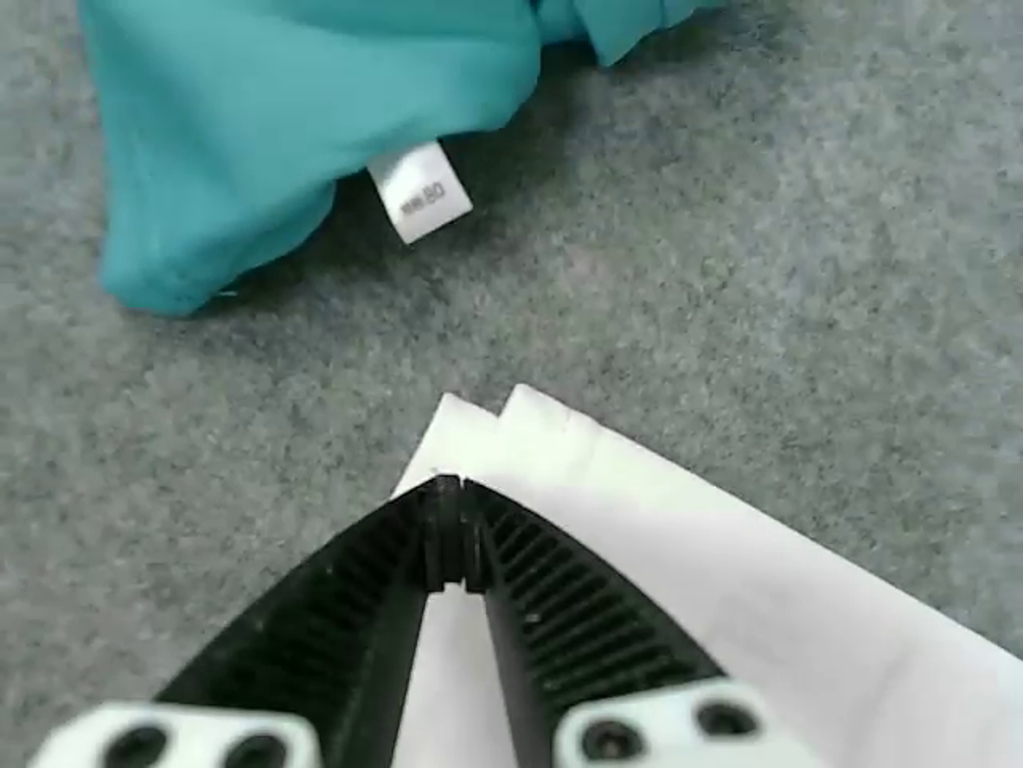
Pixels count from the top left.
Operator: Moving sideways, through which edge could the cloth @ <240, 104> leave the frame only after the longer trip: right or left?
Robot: right
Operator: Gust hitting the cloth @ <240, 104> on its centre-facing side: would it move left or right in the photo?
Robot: left
